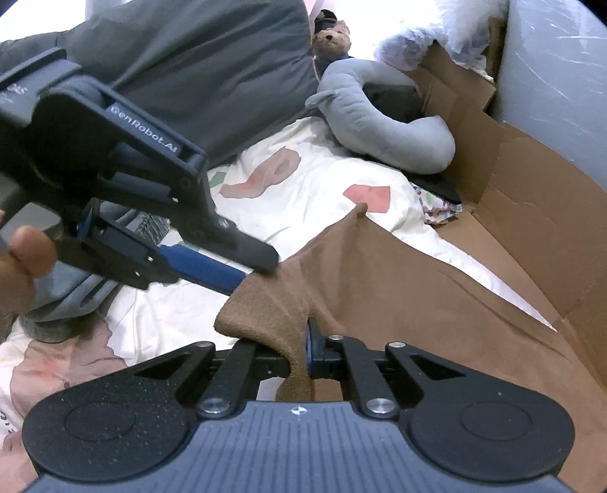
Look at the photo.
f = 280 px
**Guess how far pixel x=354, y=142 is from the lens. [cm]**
43.9 centimeters.

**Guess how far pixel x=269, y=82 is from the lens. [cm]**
45.3 centimeters.

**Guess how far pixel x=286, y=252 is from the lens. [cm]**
34.8 centimeters.

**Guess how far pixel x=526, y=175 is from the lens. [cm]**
35.6 centimeters.

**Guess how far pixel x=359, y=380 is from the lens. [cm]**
6.8 centimeters.

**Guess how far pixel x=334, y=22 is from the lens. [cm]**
49.4 centimeters.

